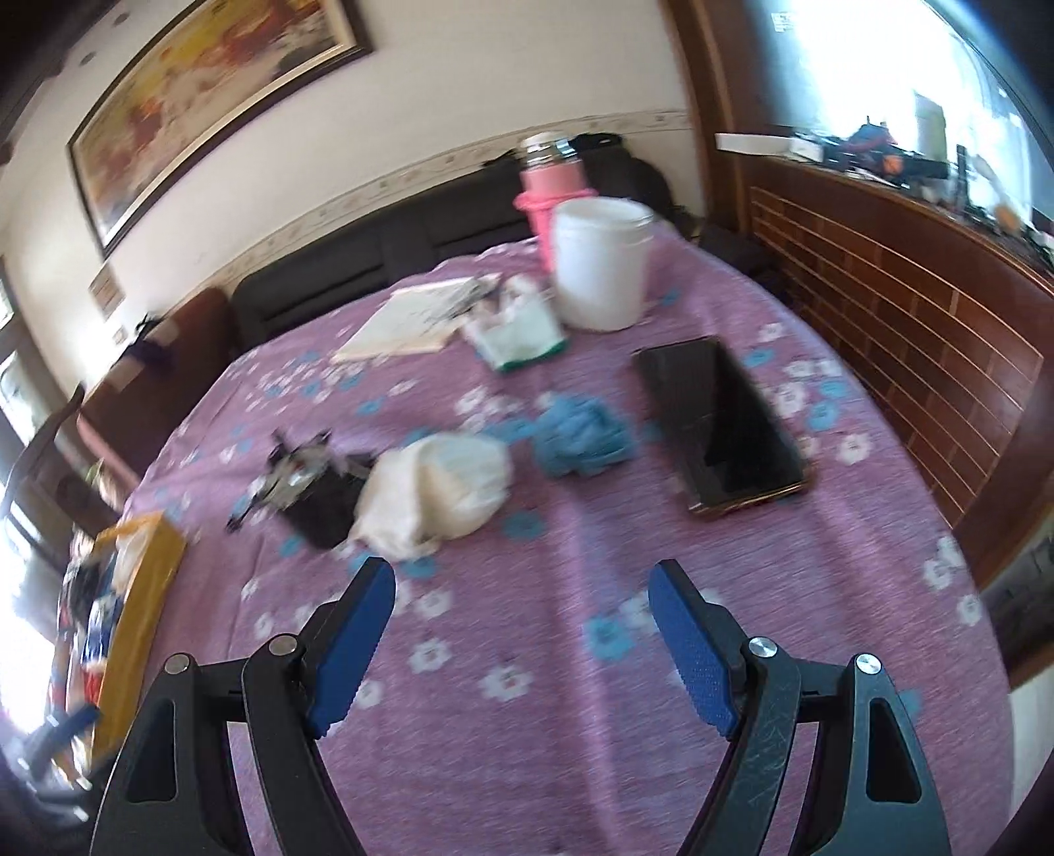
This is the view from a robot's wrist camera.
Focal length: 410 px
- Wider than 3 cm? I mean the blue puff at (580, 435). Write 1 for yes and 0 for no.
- 1
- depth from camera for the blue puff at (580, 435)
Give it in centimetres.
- around 22.3 cm
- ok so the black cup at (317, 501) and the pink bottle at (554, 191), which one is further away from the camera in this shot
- the pink bottle
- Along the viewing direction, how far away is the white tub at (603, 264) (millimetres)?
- around 302 mm
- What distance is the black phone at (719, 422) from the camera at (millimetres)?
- around 234 mm
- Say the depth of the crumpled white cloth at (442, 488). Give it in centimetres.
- around 21.6 cm
